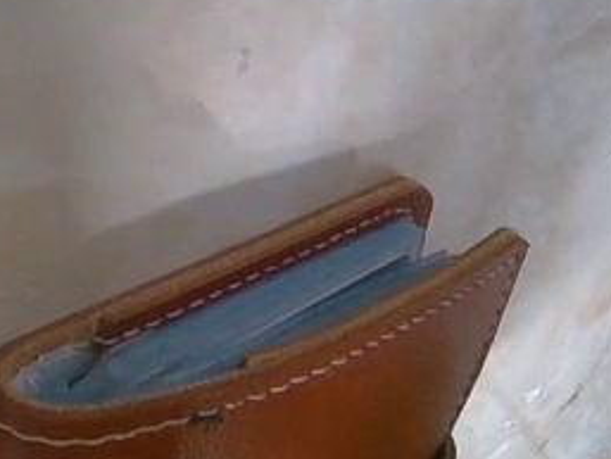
nearest to cam (point column 181, row 8|point column 476, row 288): Point column 181, row 8
point column 479, row 67 depth beyond point column 241, row 27: 4.4 cm
viewer distance to point column 101, row 393: 9.0 cm
